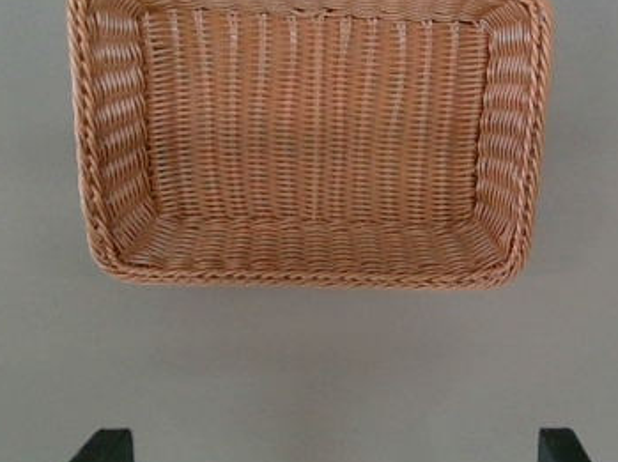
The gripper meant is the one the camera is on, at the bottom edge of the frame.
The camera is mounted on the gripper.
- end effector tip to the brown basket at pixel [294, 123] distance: 41.8 cm
